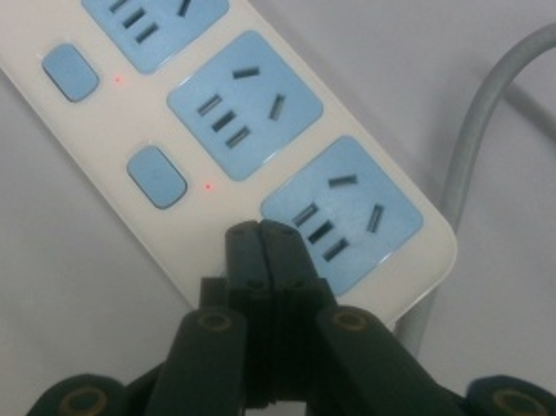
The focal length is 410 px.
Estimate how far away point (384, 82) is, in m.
0.148
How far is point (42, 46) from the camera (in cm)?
12.5
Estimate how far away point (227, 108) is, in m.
0.120
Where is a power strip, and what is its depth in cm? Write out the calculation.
Location: (212, 138)
Edge pixels: (118, 211), (296, 53)
Span in pixels = sqrt((296 - 118)^2 + (211 - 53)^2) = 238 px
Actual span: about 7.0 cm
Distance = focal length * actual span / span in pixels = 410 * 7.0 / 238 = 12.1 cm
